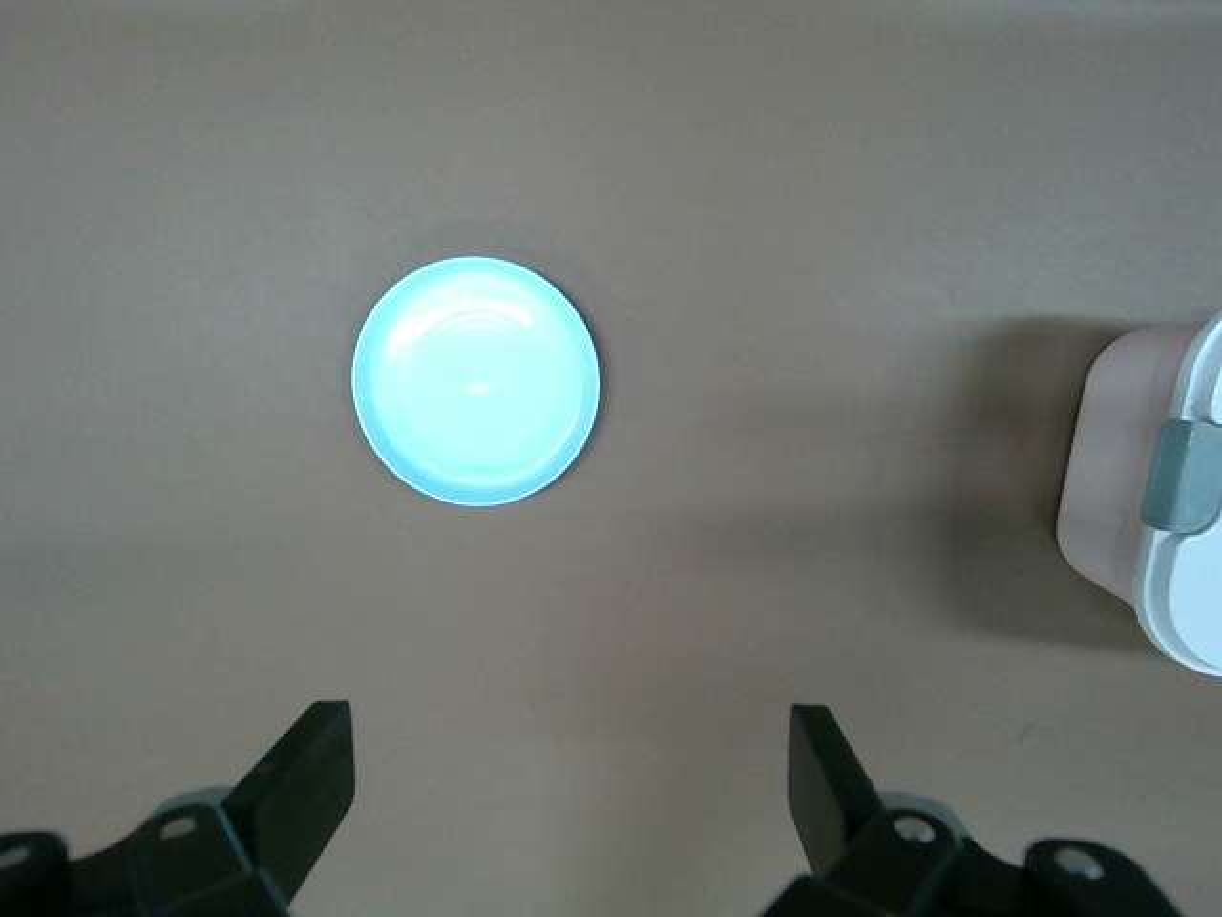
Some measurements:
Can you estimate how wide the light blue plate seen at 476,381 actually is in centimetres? 18.6 centimeters.
